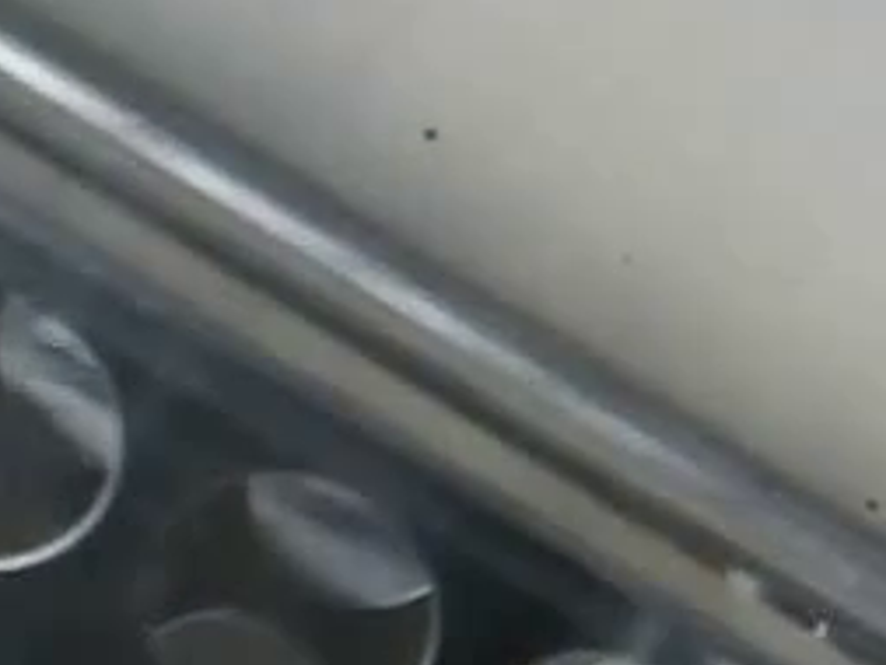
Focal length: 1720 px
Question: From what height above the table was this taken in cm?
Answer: 20.7 cm

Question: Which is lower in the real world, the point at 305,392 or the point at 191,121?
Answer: the point at 191,121

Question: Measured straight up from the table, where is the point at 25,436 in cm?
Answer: 8.4 cm

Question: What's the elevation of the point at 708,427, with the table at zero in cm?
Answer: 0.0 cm

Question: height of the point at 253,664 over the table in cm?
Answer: 8.3 cm

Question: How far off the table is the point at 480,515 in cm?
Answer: 8.7 cm

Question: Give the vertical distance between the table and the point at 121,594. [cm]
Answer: 8.5 cm

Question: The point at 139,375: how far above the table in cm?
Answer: 8.7 cm

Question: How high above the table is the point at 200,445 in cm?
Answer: 8.7 cm

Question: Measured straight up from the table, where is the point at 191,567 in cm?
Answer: 8.3 cm

